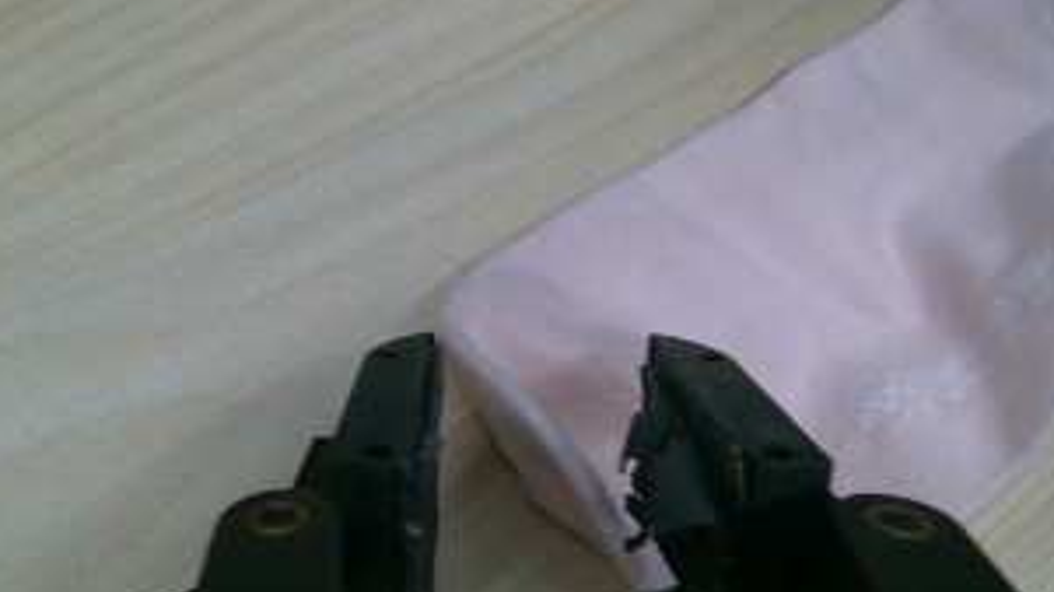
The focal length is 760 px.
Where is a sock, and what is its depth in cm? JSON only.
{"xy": [859, 236], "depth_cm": 14.2}
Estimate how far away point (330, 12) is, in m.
0.14
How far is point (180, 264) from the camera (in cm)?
13.0
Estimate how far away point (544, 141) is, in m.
0.14
